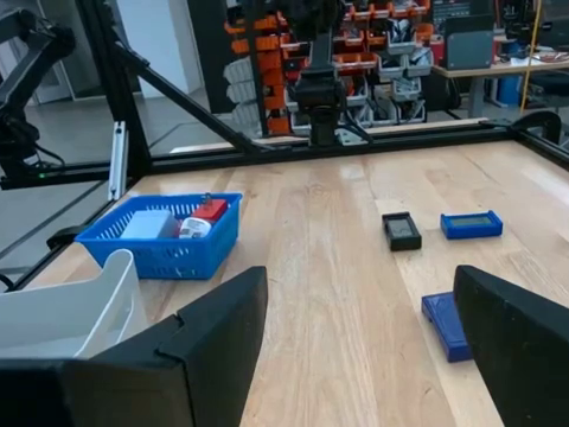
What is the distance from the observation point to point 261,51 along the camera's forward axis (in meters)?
2.544

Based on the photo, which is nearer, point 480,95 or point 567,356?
point 567,356

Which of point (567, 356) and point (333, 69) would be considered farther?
point (333, 69)

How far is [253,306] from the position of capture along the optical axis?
0.090 metres

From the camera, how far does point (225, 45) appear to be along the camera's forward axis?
3.607m

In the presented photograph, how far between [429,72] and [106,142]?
3.130 m

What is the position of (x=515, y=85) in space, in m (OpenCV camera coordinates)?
(2.145, -1.187, 3.336)

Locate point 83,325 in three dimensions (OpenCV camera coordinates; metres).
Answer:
(-0.175, 0.098, 0.353)

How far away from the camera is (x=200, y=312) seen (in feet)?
0.250

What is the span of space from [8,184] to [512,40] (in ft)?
9.883

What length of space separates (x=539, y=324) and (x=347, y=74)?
2.335m

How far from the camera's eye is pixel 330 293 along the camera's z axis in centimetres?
36.3

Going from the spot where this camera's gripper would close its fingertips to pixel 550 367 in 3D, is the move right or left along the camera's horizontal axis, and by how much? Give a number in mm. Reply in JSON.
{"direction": "right", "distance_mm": 25}

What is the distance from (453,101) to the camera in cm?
336.9

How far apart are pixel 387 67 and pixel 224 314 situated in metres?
2.301

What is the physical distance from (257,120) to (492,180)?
93.47 inches

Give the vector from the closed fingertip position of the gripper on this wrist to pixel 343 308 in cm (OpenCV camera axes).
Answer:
(3.2, 6.7, 23.4)

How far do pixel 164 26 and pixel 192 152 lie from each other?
472.3 centimetres

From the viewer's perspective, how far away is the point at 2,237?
8.879ft

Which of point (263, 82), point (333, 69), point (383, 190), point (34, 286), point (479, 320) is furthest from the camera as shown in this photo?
point (263, 82)

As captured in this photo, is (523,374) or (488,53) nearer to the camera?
(523,374)

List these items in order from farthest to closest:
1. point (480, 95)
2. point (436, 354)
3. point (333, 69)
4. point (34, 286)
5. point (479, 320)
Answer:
point (480, 95)
point (333, 69)
point (34, 286)
point (436, 354)
point (479, 320)

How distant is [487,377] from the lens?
0.083 meters

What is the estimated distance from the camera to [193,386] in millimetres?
63

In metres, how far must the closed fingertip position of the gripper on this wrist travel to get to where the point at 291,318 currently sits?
0.246

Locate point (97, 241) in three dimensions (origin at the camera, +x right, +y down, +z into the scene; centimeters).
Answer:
(-18.7, 2.8, 40.6)

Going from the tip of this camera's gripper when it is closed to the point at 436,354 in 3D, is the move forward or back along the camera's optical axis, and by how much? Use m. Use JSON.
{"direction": "forward", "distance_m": 0.170}
